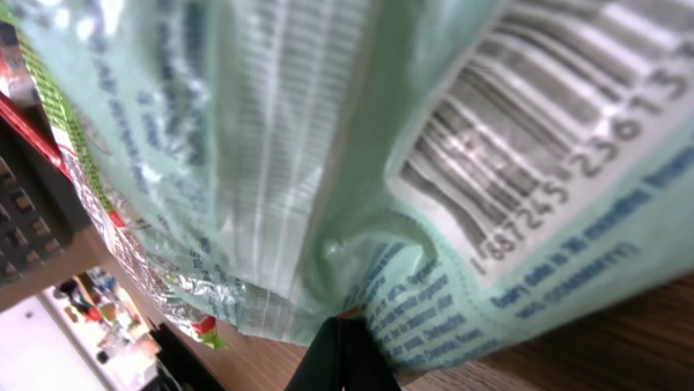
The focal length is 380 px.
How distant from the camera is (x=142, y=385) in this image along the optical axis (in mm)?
2169

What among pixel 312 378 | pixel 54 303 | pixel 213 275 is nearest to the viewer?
pixel 312 378

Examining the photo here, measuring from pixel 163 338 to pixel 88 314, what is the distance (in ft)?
6.460

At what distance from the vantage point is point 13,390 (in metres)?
1.838

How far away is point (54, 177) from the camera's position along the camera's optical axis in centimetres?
40.9

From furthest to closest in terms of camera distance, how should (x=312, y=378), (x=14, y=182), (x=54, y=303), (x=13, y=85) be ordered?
(x=54, y=303) > (x=14, y=182) > (x=13, y=85) > (x=312, y=378)

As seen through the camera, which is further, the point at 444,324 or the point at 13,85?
the point at 13,85

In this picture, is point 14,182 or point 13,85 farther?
point 14,182

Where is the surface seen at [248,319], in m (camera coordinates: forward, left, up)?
(0.114, 0.030, -0.038)

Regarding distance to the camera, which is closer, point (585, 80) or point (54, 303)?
point (585, 80)

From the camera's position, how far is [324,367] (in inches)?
2.64

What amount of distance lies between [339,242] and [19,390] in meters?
2.603

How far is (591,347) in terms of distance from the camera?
60 millimetres

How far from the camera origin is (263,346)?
7.67 inches

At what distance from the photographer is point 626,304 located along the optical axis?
53 millimetres

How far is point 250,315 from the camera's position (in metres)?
0.113

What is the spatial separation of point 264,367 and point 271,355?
0.086 feet

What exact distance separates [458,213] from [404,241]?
0.015m

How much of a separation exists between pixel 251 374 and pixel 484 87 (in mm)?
251

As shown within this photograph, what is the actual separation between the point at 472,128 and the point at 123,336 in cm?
239.3

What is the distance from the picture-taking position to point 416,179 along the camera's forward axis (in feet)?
0.207

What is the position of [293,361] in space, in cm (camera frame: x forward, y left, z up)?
(17.2, 2.5, -7.7)

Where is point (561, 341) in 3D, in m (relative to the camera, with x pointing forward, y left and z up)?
(0.064, -0.037, -0.025)
